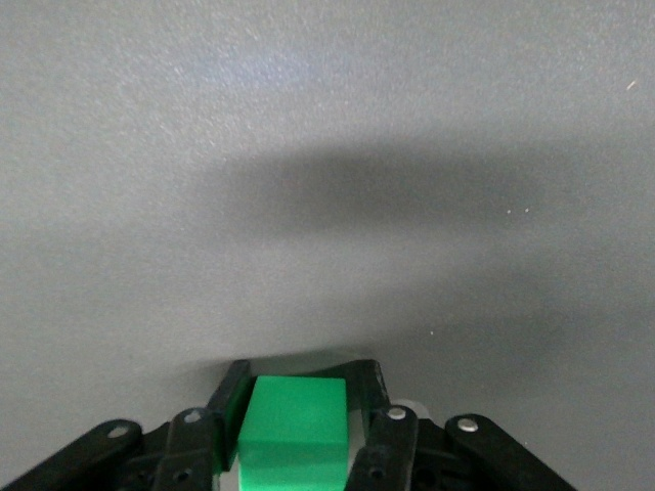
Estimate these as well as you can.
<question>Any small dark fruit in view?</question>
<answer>no</answer>
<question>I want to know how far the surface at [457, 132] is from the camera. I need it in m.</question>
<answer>0.128 m</answer>
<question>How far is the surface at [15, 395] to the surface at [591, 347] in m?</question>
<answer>0.224 m</answer>
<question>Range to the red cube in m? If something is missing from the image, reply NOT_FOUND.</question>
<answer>NOT_FOUND</answer>
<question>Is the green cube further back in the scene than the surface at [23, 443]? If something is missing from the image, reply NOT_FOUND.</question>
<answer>no</answer>
